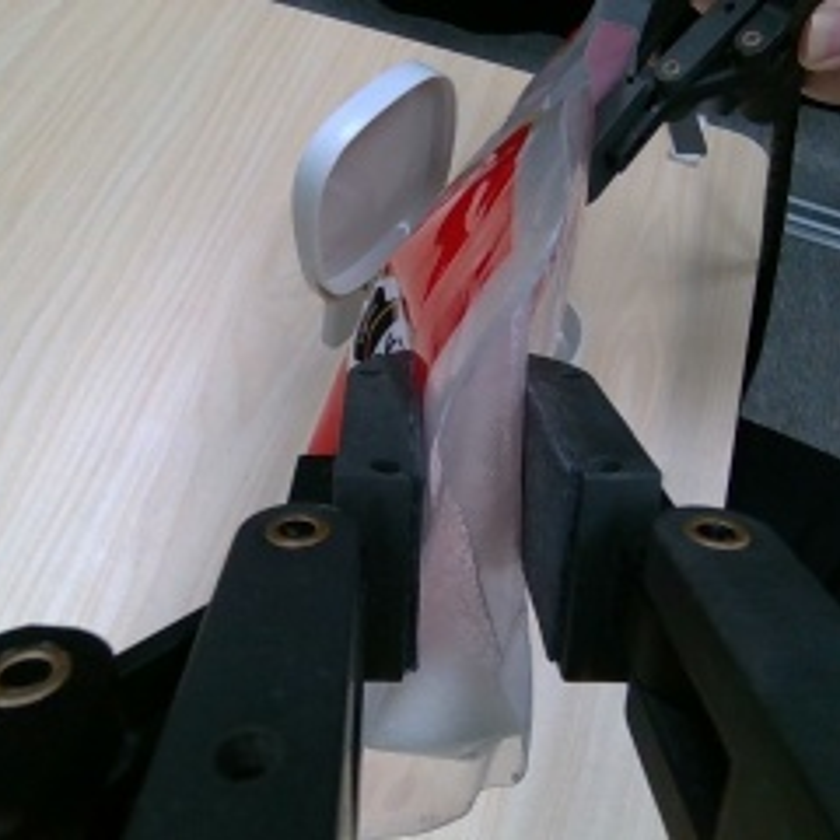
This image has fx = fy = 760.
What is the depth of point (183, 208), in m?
0.435
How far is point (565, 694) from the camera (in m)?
0.334
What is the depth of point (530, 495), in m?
0.099
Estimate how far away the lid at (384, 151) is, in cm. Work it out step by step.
Physical size: about 8.0 cm
Edge pixels: (305, 277), (436, 70)
Size in the image = sqrt((436 - 305)^2 + (277 - 70)^2) = 245 px
Depth = focal length * physical size / size in the image = 760 * 8.0 / 245 = 24.8 cm
